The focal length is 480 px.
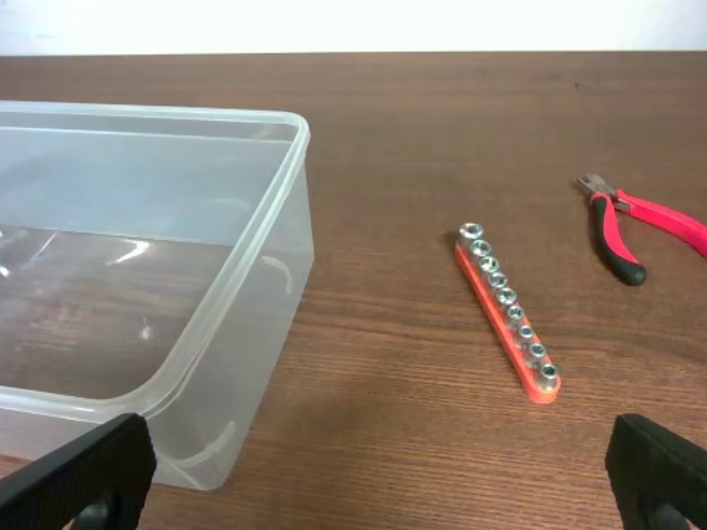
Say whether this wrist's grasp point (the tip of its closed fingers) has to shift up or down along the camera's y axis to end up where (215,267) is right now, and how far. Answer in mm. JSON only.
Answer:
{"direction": "up", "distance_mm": 33}

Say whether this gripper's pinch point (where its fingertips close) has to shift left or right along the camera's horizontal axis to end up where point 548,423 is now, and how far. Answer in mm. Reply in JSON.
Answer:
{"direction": "right", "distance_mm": 92}

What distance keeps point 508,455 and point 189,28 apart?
601mm

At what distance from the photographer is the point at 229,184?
313 millimetres

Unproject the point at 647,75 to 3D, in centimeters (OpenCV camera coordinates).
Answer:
(30.4, -19.6, 47.7)

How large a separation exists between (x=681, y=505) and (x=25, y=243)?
1.414 feet

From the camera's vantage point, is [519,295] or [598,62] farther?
[598,62]

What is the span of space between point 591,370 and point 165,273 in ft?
0.90

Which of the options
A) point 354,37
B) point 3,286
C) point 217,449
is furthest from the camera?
point 354,37

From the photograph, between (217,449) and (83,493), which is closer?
(83,493)

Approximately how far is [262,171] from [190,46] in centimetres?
41.1

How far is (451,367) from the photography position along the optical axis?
10.23 inches

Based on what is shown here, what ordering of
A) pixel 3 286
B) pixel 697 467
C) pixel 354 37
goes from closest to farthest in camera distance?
1. pixel 697 467
2. pixel 3 286
3. pixel 354 37

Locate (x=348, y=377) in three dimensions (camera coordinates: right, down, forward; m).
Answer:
(-0.002, 0.061, 0.262)

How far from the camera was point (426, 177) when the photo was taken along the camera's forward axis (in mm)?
387

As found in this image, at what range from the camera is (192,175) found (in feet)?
1.04

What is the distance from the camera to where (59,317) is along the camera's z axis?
31.6 cm

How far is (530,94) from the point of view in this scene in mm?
469

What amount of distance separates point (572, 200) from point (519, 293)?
0.346ft

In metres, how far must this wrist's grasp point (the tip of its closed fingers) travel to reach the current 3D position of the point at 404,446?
0.15

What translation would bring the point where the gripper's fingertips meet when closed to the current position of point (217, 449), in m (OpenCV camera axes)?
(-0.063, 0.045, 0.114)

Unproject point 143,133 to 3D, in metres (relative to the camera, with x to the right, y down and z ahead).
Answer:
(-0.133, -0.084, 0.308)

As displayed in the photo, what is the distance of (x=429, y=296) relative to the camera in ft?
0.97

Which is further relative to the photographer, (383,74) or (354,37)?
(354,37)

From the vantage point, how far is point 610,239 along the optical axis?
301 mm

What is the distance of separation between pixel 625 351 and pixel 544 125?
245mm

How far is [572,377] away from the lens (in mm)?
248
